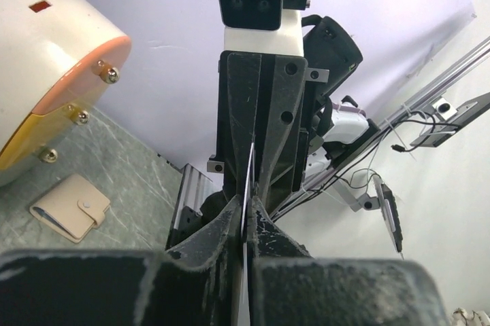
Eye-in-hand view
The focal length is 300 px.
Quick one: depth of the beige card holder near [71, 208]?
425 millimeters.

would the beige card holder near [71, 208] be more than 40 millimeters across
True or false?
True.

